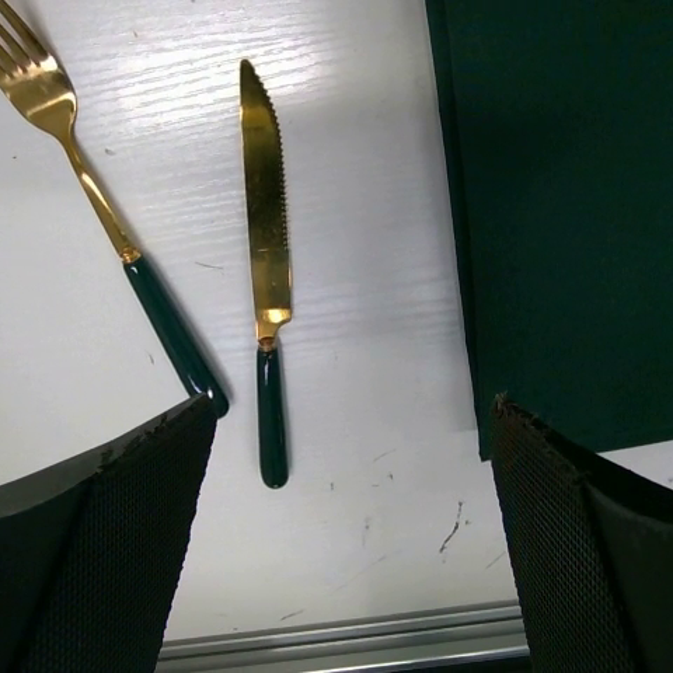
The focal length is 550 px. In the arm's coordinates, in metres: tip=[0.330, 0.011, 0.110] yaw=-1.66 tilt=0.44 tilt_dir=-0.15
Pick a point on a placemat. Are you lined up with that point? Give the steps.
Placemat: at (623, 212)
Spot straight below the gripper: (351, 282)
Offset right in the image ≈ 0.109 m
Offset up in the image ≈ 0.032 m
Image right, in the arm's axes = (cos(yaw), sin(yaw)) = (cos(-1.66), sin(-1.66)) = (-0.089, -0.996)
Image up, in the arm's axes = (-sin(yaw), cos(yaw)) = (0.996, -0.089)
Move = offset right × image right + offset up × image up = 0.109 × (-0.089, -0.996) + 0.032 × (0.996, -0.089) = (0.022, -0.111) m
Target = tip + move = (0.330, 0.011) + (0.022, -0.111) = (0.352, -0.100) m
Length of the move = √(0.022² + (-0.111)²) = 0.113 m
Lined up (within 0.02 m)? 0.113 ≥ 0.02, so no
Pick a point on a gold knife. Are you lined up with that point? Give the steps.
Gold knife: at (265, 253)
Spot straight below the gripper: (351, 282)
Offset right in the image ≈ -0.035 m
Offset up in the image ≈ 0.014 m
Image right, in the arm's axes = (cos(yaw), sin(yaw)) = (cos(-1.66), sin(-1.66)) = (-0.089, -0.996)
Image up, in the arm's axes = (-sin(yaw), cos(yaw)) = (0.996, -0.089)
Move = offset right × image right + offset up × image up = -0.035 × (-0.089, -0.996) + 0.014 × (0.996, -0.089) = (0.017, 0.034) m
Target = tip + move = (0.330, 0.011) + (0.017, 0.034) = (0.347, 0.045) m
Length of the move = √(0.017² + 0.034²) = 0.038 m
Lined up (within 0.02 m)? 0.038 ≥ 0.02, so no
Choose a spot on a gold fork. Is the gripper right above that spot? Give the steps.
Gold fork: at (76, 175)
Spot straight below the gripper: (351, 282)
Offset right in the image ≈ -0.107 m
Offset up in the image ≈ 0.046 m
Image right, in the arm's axes = (cos(yaw), sin(yaw)) = (cos(-1.66), sin(-1.66)) = (-0.089, -0.996)
Image up, in the arm's axes = (-sin(yaw), cos(yaw)) = (0.996, -0.089)
Move = offset right × image right + offset up × image up = -0.107 × (-0.089, -0.996) + 0.046 × (0.996, -0.089) = (0.055, 0.102) m
Target = tip + move = (0.330, 0.011) + (0.055, 0.102) = (0.385, 0.113) m
Length of the move = √(0.055² + 0.102²) = 0.116 m
Lined up (within 0.02 m)? 0.116 ≥ 0.02, so no
